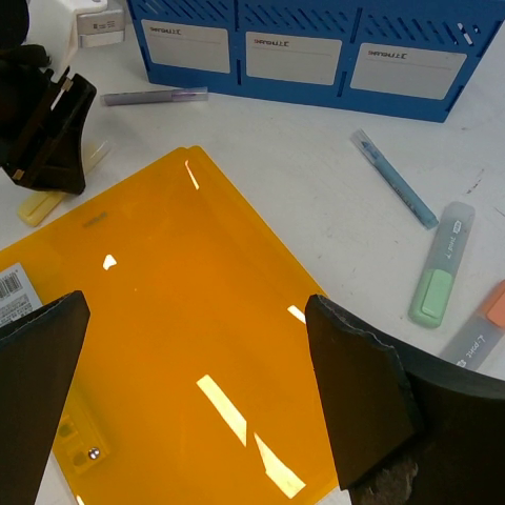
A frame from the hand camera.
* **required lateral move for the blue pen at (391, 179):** Right
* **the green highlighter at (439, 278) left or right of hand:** Right
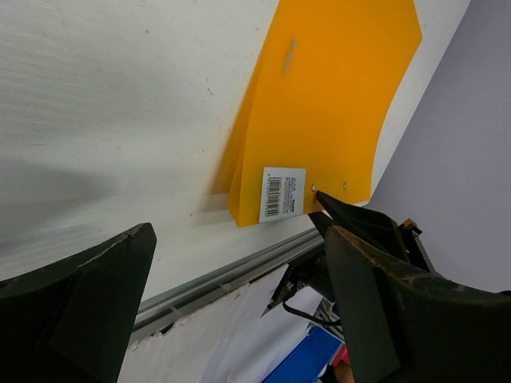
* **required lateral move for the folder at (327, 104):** Right
